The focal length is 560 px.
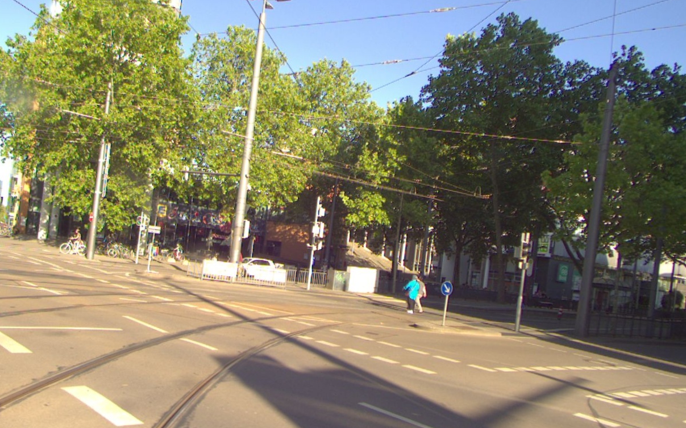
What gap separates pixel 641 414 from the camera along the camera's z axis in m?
8.79

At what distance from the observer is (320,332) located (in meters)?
12.6

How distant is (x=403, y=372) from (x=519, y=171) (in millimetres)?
36184

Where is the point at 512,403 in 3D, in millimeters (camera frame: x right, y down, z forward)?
(2267, 2484, 7776)

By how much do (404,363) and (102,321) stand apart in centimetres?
547

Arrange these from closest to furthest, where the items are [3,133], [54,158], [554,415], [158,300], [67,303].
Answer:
[554,415], [67,303], [158,300], [54,158], [3,133]

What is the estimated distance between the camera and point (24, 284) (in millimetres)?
14095

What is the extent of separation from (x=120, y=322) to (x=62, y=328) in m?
1.53

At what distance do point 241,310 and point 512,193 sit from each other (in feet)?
111

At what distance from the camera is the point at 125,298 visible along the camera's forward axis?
1412 cm

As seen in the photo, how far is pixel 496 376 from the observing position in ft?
33.1

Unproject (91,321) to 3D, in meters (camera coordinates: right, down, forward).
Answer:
(-4.43, 1.81, 9.28)

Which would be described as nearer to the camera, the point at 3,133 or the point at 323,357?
the point at 323,357

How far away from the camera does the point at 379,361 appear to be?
31.8 ft

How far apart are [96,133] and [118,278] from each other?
830 inches

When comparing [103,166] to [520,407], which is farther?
[103,166]

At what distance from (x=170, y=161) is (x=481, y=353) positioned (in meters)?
32.0

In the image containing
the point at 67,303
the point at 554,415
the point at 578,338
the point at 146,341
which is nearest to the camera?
the point at 554,415

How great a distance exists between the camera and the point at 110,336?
811 centimetres

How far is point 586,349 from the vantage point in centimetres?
1887

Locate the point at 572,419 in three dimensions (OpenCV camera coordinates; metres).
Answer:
(2.94, 2.57, 7.53)

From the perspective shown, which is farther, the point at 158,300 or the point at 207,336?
the point at 158,300

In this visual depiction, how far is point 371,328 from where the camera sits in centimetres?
1496
